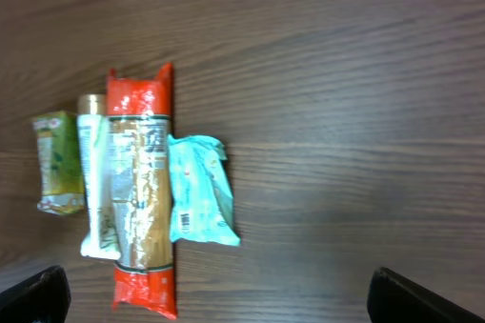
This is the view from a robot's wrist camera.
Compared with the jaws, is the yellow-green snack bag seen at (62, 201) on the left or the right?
Left, I think.
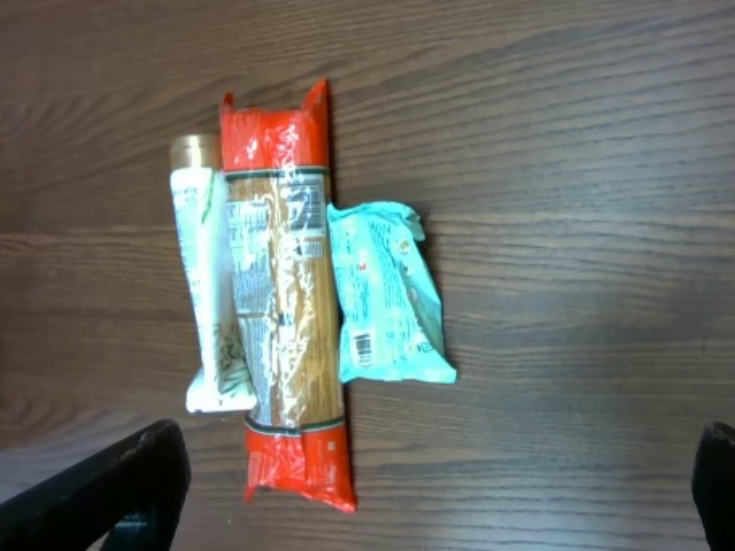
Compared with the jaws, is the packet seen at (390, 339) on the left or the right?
Left, I think.
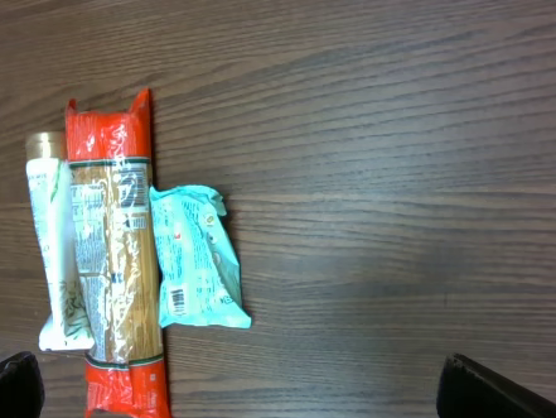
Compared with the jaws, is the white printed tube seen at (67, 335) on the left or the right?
Left, I think.
